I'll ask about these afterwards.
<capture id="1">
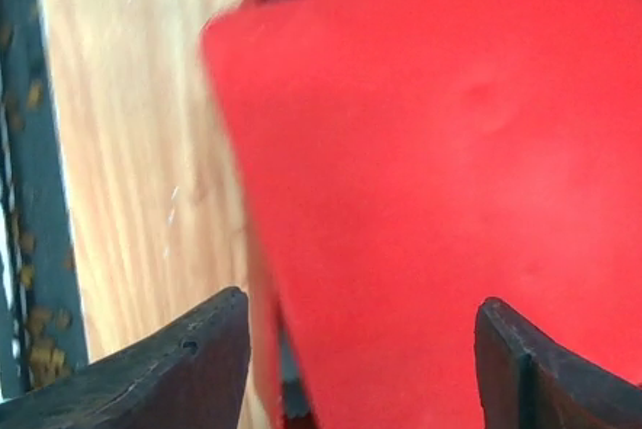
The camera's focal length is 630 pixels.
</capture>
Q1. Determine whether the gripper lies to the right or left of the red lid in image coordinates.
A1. left

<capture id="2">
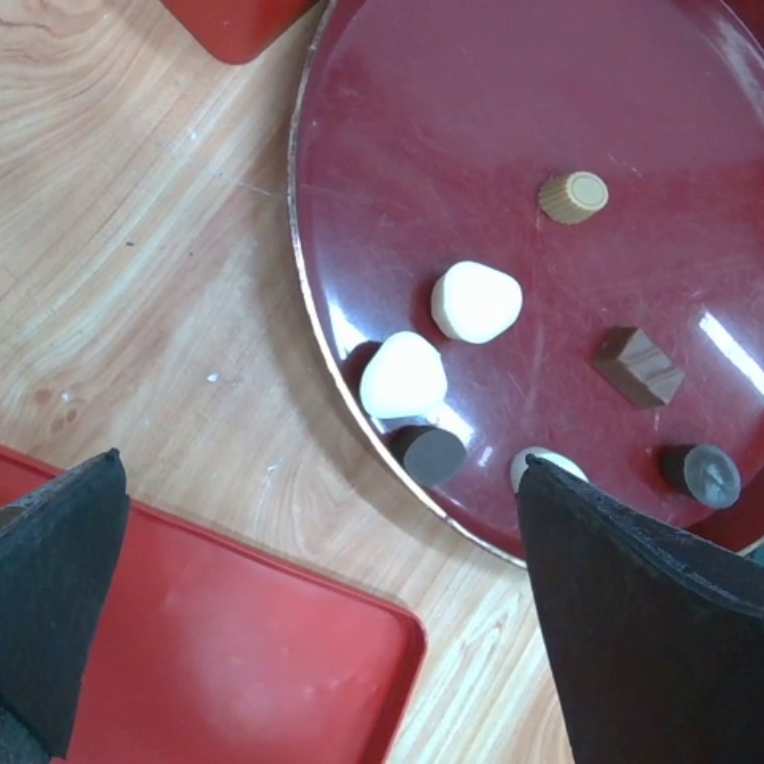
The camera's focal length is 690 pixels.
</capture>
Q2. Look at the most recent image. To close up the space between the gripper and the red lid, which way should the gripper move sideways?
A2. left

